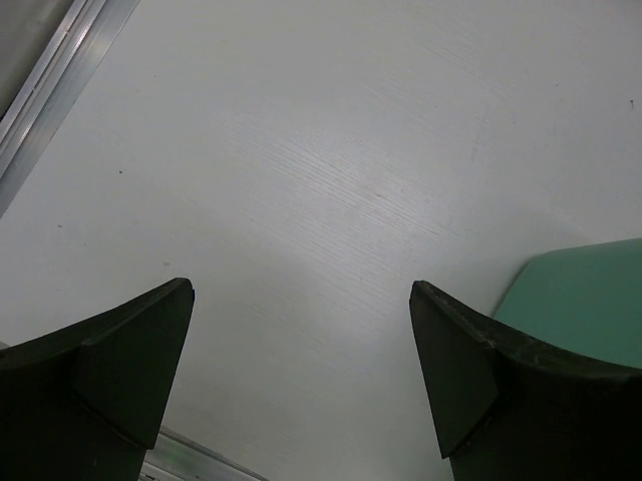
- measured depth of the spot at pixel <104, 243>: 37.0 cm
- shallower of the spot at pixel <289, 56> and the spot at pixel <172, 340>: The spot at pixel <172, 340>
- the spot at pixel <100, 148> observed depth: 37.4 cm
